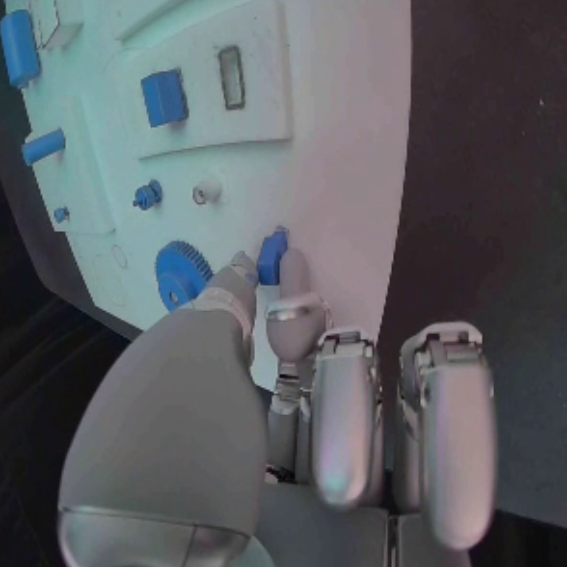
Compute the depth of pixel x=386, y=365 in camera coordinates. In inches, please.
About 6.5 inches from the camera.

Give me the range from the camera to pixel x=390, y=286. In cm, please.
It's 13.9 centimetres away.

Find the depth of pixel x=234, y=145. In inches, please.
The depth is 5.3 inches.

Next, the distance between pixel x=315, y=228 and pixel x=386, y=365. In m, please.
0.086 metres

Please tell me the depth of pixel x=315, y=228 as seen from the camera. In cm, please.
14.0 centimetres.

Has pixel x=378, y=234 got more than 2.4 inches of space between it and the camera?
Yes

